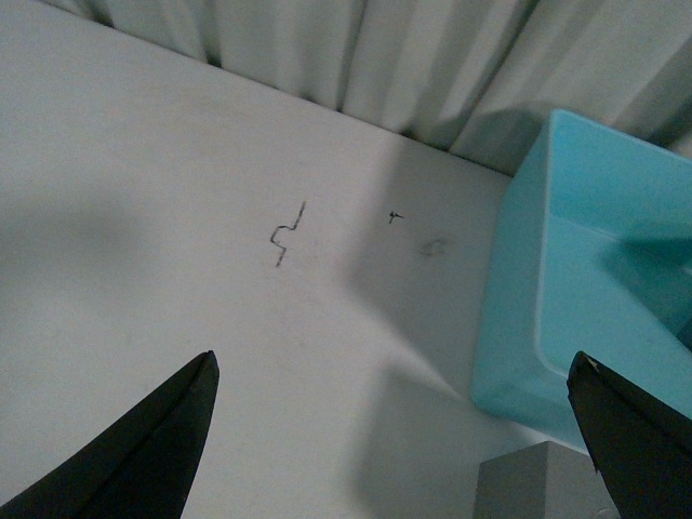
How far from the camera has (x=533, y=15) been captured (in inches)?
12.12

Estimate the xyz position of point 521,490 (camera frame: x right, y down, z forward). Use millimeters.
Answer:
(92, 118, 225)

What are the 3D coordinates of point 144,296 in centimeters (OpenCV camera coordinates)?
(-14.3, 2.2, 30.5)

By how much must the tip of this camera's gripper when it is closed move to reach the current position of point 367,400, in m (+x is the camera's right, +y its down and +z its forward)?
(0.006, 0.070, 0.193)

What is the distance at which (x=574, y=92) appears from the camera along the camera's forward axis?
0.34 metres

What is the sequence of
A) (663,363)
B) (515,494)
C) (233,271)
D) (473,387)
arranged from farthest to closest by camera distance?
1. (663,363)
2. (233,271)
3. (473,387)
4. (515,494)

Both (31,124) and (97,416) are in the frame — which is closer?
(97,416)

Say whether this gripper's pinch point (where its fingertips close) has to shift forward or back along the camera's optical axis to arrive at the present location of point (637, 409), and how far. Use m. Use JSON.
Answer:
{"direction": "back", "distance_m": 0.023}

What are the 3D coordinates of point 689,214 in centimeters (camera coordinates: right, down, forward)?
(30.5, -4.6, 38.0)

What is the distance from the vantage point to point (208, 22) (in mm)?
415

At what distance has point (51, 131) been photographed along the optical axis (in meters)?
0.37

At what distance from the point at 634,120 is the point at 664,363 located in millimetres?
207

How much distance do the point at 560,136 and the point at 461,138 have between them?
0.10m

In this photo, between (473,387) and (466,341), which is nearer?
(473,387)

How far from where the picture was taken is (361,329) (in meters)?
0.32

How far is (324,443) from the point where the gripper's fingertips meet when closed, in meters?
0.20

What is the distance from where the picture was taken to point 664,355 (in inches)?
14.30

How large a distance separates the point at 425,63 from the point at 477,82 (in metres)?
0.05

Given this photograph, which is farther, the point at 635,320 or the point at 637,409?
the point at 635,320

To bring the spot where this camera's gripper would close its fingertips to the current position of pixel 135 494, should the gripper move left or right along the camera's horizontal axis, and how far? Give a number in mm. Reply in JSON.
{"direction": "left", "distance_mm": 43}

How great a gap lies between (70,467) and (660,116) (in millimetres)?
450

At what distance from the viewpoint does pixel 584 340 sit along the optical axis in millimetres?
355

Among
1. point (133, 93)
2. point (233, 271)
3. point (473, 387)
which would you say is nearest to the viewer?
point (473, 387)

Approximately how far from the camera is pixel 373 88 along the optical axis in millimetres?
408

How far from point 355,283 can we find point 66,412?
0.21 meters

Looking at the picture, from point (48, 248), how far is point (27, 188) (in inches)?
2.42

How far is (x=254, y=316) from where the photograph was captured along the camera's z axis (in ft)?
1.03
